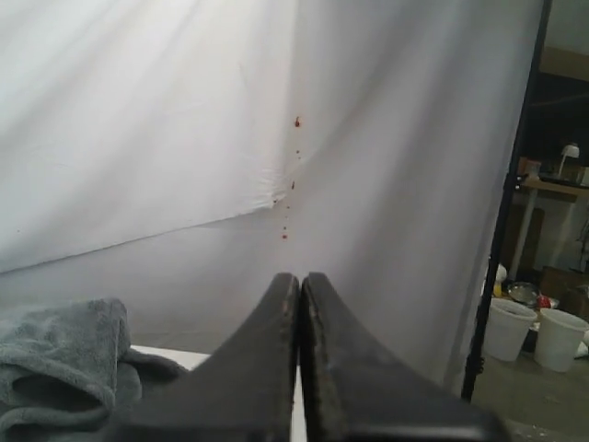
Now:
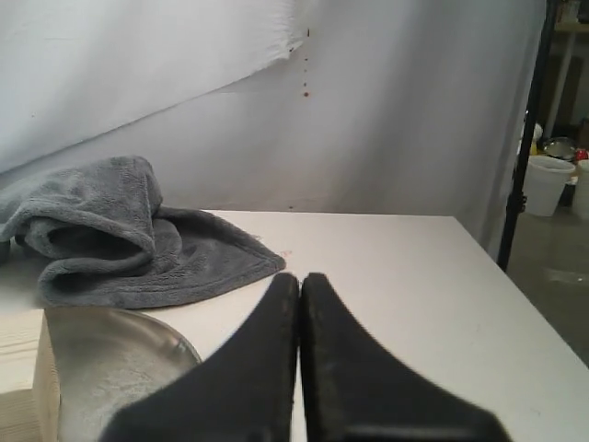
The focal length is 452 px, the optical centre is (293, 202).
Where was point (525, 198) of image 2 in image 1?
[482, 360]
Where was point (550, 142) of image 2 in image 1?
[514, 285]
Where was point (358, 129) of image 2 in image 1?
[329, 274]
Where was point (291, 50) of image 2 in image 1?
[275, 201]
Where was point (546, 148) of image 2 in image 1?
[510, 291]
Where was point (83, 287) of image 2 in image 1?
[36, 440]
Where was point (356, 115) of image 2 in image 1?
[328, 261]
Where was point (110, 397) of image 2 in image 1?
out of view
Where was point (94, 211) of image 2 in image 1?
[63, 360]
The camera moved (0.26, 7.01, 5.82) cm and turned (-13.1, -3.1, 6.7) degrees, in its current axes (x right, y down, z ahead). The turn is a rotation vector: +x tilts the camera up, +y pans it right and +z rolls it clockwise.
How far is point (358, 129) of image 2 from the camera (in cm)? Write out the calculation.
Match in image 1: (329, 274)
Lens distortion: small
Corrected for the turn = (329, 274) rotated by (13.1, 3.1, -6.7) degrees = (355, 164)
Parallax in y = 164 - 129 = 35 px
Pixels from centre = 164 - 202 = -38 px
Depth = (focal length · move down - pixels from centre · move ahead) / parallax = (452 · 7.01 - (-38) · 5.82) / 35 = (3168.52 - (-221.16)) / 35 = 3389.68 / 35 = 96.8 cm
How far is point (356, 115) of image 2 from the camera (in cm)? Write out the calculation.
Match in image 1: (328, 261)
Lens distortion: small
Corrected for the turn = (328, 261) rotated by (13.1, 3.1, -6.7) degrees = (353, 151)
Parallax in y = 151 - 115 = 36 px
Pixels from centre = 151 - 202 = -51 px
Depth = (focal length · move down - pixels from centre · move ahead) / parallax = (452 · 7.01 - (-51) · 5.82) / 36 = (3168.52 - (-296.82)) / 36 = 3465.34 / 36 = 96.3 cm
